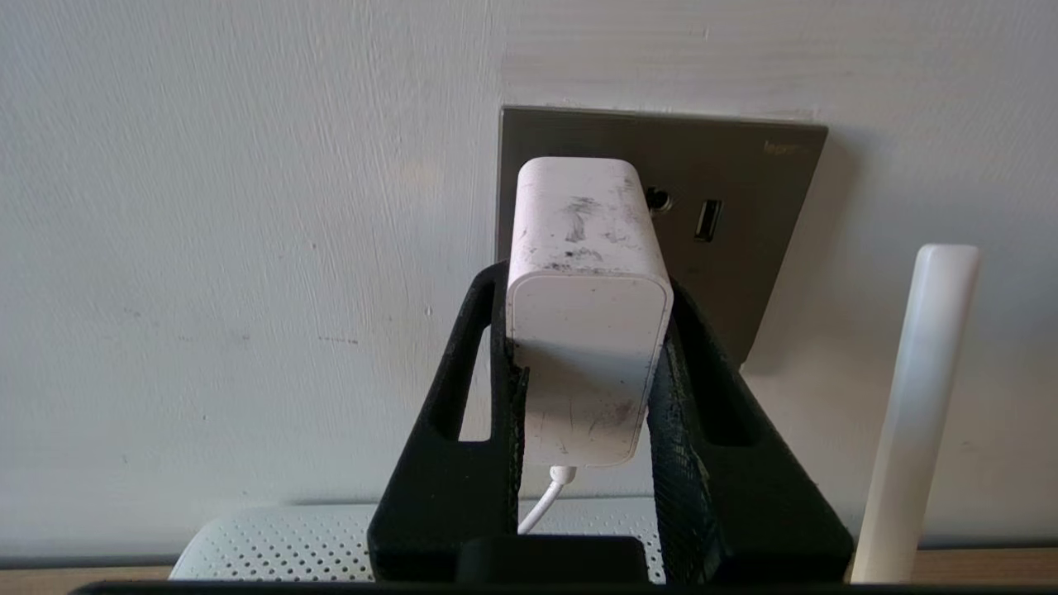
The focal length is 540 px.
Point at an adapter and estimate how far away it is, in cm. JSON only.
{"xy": [589, 307], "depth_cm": 9.8}
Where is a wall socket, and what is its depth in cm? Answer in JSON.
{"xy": [726, 191], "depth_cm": 14.6}
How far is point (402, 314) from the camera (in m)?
0.174
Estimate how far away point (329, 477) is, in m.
0.210
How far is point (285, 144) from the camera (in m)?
0.144
